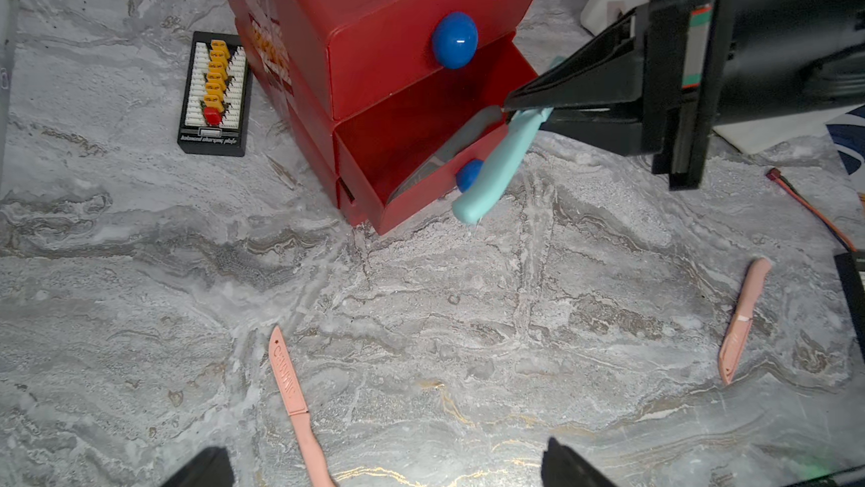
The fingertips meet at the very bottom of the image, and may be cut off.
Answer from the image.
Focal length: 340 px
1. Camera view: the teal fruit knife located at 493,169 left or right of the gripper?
right
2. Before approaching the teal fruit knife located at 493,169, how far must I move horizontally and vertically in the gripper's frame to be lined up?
6.0cm to the right and 5.3cm up
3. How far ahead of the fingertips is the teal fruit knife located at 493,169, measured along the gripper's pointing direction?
13.5cm
